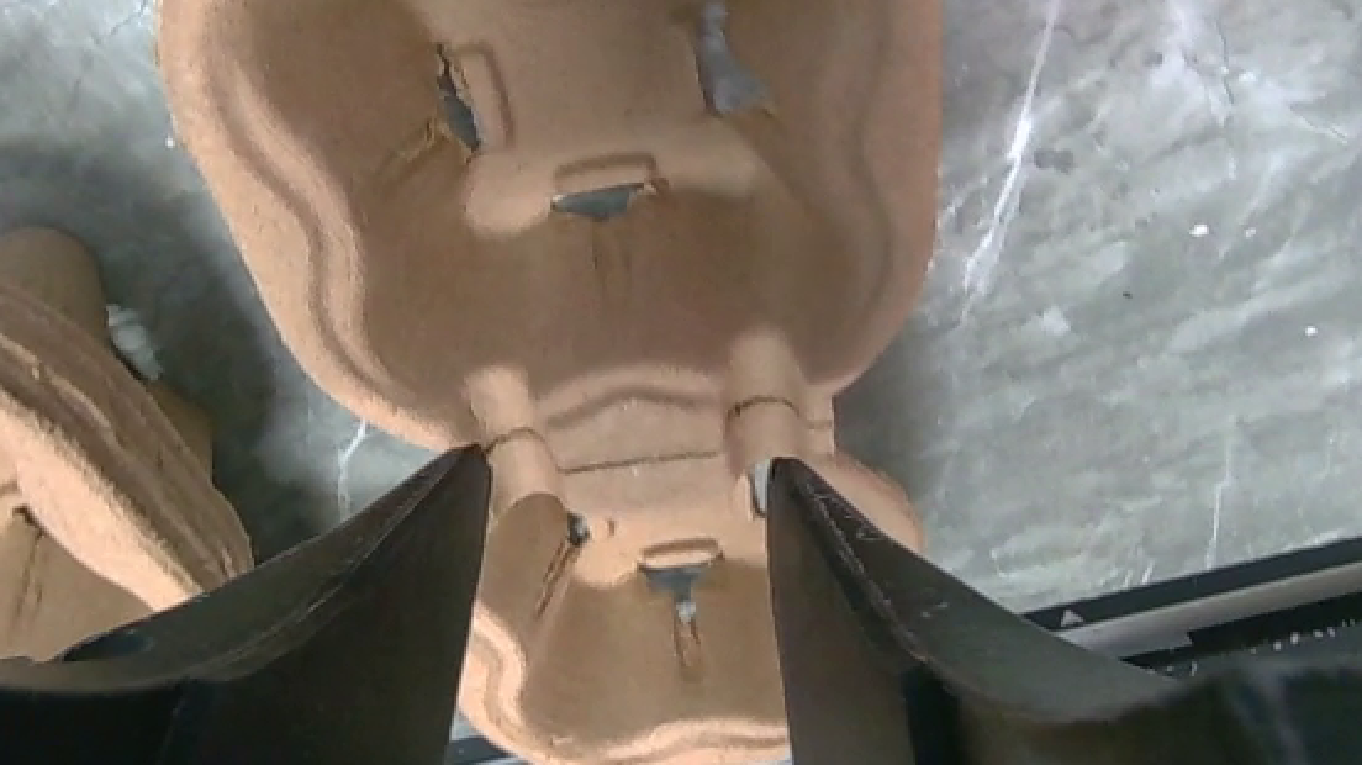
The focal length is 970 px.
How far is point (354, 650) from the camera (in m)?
0.09
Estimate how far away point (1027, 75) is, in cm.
17.9
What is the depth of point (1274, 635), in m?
0.29
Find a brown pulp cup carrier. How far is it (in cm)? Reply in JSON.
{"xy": [553, 53], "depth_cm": 16.9}
